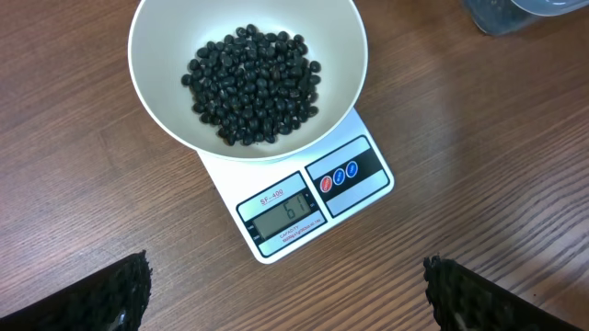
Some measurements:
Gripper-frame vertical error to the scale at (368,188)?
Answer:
down 7.5cm
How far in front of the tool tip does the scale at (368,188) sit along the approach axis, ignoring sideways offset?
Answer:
17.9cm
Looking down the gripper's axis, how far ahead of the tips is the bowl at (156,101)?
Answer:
14.3cm
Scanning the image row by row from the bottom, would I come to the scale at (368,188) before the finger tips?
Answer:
no
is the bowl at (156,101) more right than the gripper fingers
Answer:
no
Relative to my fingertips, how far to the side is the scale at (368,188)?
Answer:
right 7.1cm
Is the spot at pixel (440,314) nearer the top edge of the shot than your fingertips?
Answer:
no
